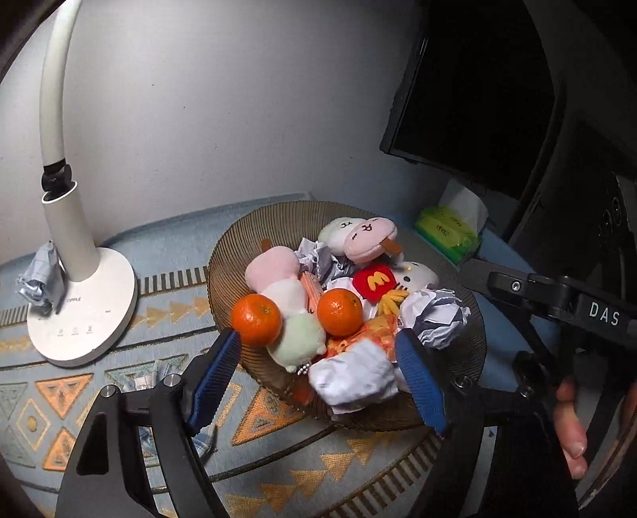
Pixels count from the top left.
> What would you say the width of the orange at (339,310) is?
a. 3.4 inches b. 1.4 inches c. 0.9 inches d. 2.2 inches
b
> Depth reading at the white lamp?
a. 11.8 inches b. 5.2 inches c. 3.4 inches d. 7.8 inches
d
